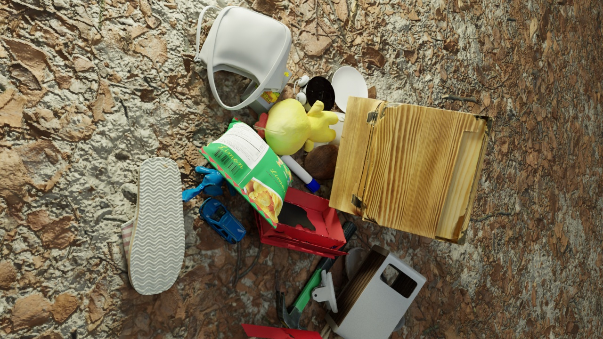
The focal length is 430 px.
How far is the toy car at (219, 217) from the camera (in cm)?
93.4
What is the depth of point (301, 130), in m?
0.959
